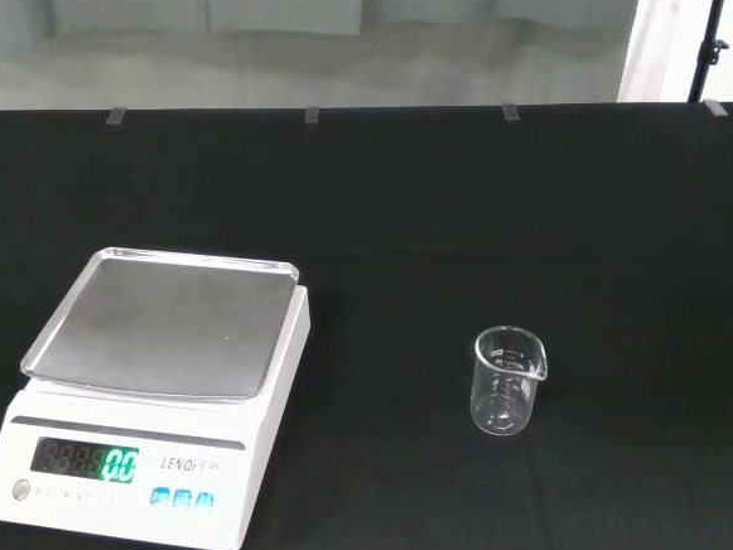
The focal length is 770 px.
lens-to-scale at pixel (152, 399) distance: 0.569 m
front-most of the spot at (609, 544), the spot at (221, 105): The spot at (609, 544)
nearer to lens (the spot at (208, 332) / the spot at (247, 90)): The spot at (208, 332)
viewer distance to the spot at (473, 434): 0.619 m
distance camera to the spot at (681, 381): 0.667 m
d(the spot at (208, 332), the spot at (221, 105)): 0.850 m
